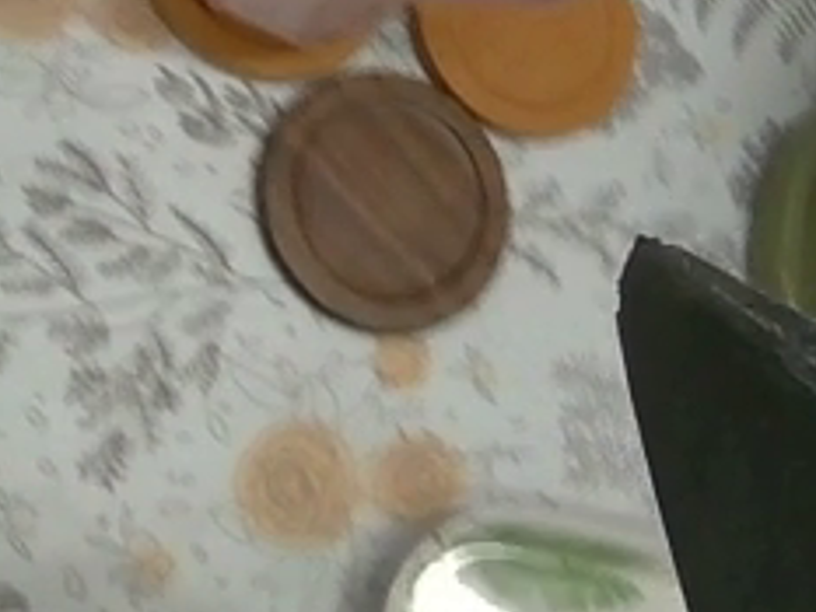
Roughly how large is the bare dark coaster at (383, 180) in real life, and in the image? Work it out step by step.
Actual size ≈ 8.7 cm
Edges: (385, 75), (385, 330)
Size in pixels = 330 − 75 = 255 px
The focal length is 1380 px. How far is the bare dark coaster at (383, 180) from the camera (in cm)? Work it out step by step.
Distance = focal length × actual size / size in pixels = 1380 × 8.7 / 255 = 47.1 cm
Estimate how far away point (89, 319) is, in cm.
42.1
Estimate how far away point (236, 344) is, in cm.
43.3
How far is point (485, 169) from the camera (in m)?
0.472
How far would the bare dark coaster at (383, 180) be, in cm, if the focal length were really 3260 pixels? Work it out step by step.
Distance = focal length × actual size / size in pixels = 3260 × 8.7 / 255 = 111.2 cm
